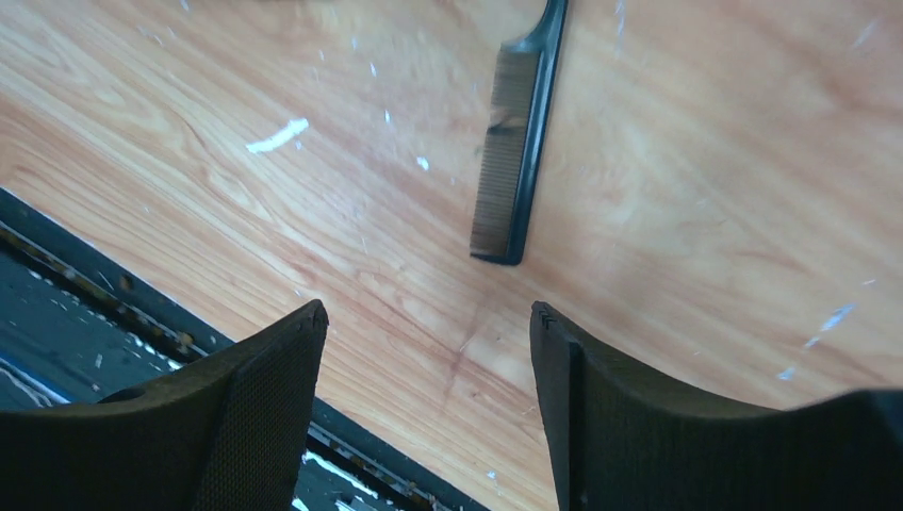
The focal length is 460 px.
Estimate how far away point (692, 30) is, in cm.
18.1
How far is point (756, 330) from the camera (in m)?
0.20
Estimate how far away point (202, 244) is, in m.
0.24
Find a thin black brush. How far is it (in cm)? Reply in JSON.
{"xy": [528, 55], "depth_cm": 19.2}
